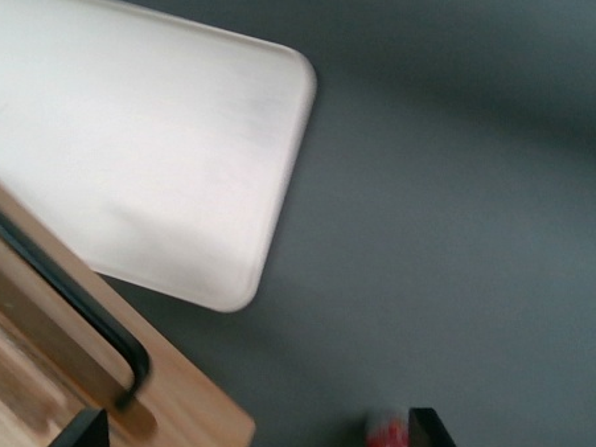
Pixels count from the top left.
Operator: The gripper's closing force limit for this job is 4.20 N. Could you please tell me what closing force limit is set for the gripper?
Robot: The gripper's closing force limit is set to 4.20 N.
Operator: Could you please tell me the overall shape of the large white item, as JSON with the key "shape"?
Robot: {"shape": "rounded rectangle"}
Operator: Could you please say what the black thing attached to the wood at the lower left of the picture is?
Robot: It is a black bar handle on a wooden object.
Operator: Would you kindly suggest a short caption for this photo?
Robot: Tabletop items seen from a gripper
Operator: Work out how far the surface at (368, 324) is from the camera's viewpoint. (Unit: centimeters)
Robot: 52 cm
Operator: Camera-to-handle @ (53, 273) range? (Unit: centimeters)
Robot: 25 cm
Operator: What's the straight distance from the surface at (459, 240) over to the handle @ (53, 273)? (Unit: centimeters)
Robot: 38 cm
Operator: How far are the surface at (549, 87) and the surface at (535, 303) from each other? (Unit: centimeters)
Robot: 21 cm
